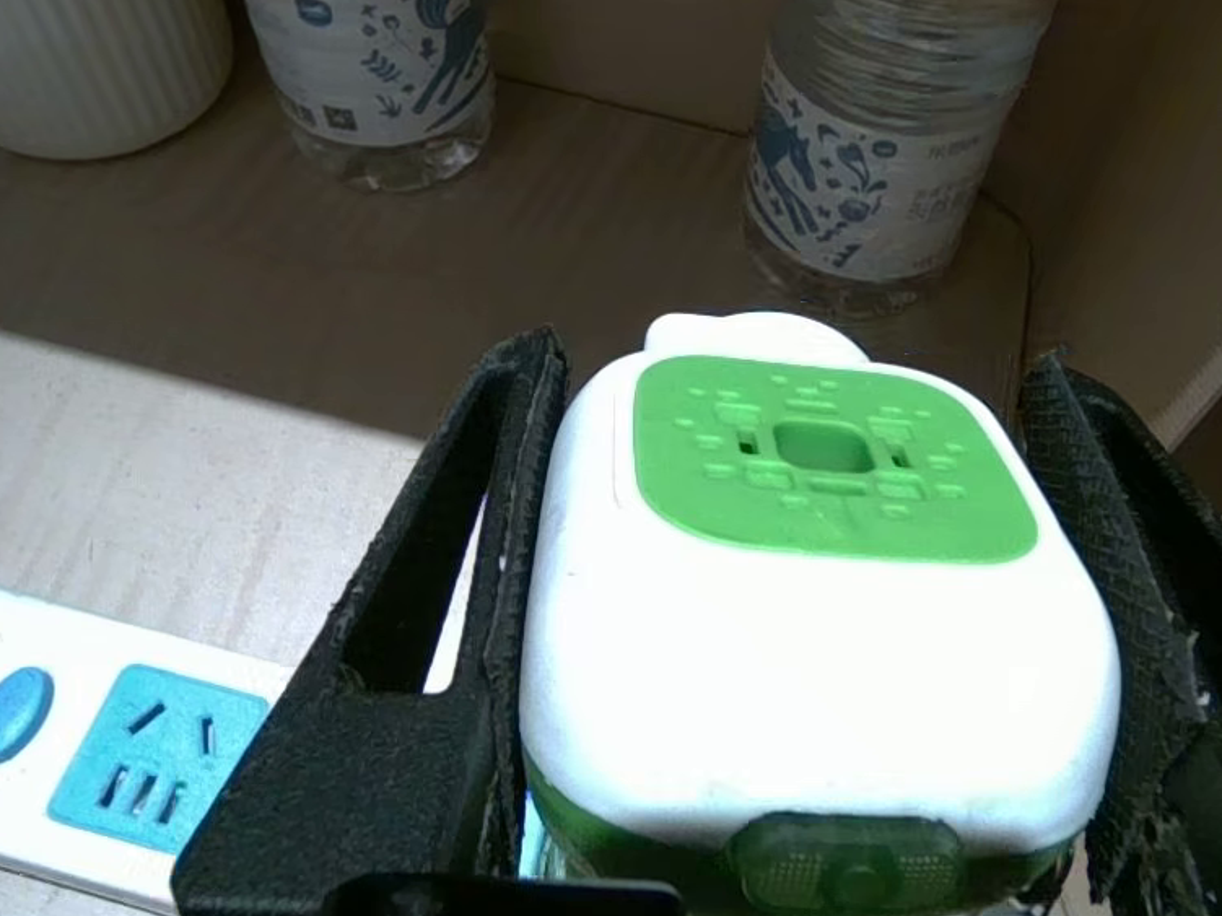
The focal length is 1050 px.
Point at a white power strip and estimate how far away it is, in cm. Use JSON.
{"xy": [41, 726], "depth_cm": 22.0}
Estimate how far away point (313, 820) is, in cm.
6.2
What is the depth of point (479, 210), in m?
0.343
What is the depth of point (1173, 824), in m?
0.071
